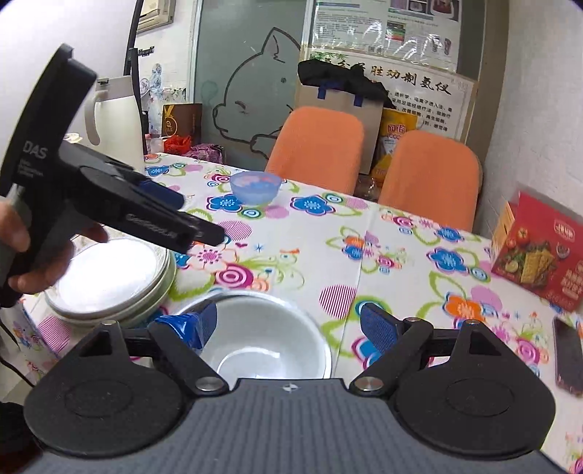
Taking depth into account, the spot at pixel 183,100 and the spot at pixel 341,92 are 1273 millimetres apart.
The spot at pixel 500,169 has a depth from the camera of 895 millimetres.
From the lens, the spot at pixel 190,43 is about 1476 millimetres away.
